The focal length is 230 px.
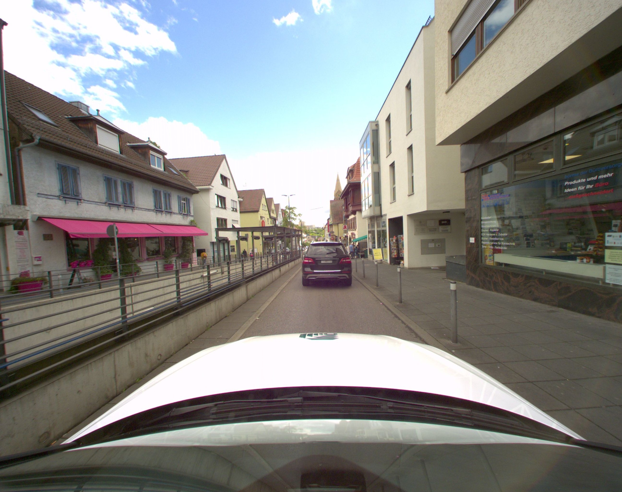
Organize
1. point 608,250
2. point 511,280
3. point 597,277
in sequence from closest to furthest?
point 608,250, point 597,277, point 511,280

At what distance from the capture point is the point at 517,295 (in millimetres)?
5549

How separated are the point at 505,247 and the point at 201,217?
85.3 feet

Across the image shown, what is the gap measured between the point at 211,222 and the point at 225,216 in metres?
3.98

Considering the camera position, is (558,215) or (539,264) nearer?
(539,264)

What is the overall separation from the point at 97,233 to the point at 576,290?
17.1 metres

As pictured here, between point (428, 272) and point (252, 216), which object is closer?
point (428, 272)

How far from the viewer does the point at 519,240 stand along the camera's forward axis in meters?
6.47

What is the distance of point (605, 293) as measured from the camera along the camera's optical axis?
384 centimetres

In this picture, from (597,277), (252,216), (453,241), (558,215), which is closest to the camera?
(597,277)

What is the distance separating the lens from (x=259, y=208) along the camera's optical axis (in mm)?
45627

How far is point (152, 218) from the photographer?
17.0 m

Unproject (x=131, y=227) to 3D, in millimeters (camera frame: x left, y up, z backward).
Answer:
(11271, 1034, -14303)

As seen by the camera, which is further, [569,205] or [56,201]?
[56,201]

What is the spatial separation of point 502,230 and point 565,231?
172 centimetres

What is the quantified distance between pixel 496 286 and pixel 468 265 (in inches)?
50.8

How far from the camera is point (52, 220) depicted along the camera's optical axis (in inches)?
412

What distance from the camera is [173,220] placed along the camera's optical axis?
19.3 m

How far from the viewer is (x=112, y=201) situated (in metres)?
13.7

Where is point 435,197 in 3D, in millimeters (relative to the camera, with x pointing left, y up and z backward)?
(-5237, 2044, -10165)

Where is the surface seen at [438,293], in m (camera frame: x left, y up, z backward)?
(-3.46, -1.35, -6.51)

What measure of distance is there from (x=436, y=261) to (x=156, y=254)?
67.9 feet

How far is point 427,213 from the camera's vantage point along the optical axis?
493 inches
